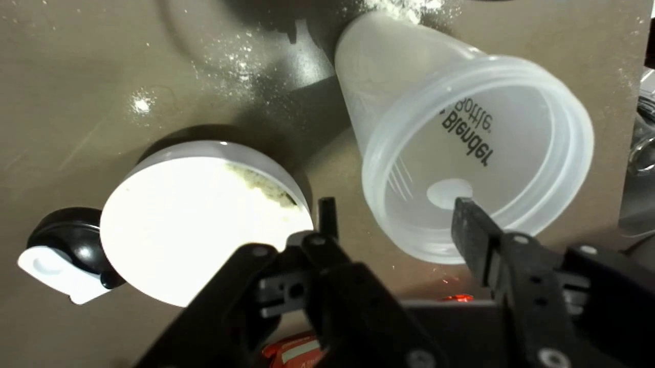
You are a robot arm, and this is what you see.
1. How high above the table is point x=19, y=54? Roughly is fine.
It's 0.00 metres up.
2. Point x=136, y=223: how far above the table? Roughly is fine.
Its height is 0.07 metres.
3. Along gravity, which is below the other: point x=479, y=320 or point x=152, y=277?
Point x=152, y=277 is lower.
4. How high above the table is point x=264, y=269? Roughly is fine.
Its height is 0.22 metres.
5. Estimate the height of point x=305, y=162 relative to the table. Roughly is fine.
Its height is 0.00 metres.
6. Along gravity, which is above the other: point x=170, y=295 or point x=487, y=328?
It's point x=487, y=328.
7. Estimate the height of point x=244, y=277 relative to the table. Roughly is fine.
Its height is 0.23 metres.
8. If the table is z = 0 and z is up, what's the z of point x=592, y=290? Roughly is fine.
Its height is 0.24 metres.
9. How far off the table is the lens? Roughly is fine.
It's 0.30 metres up.
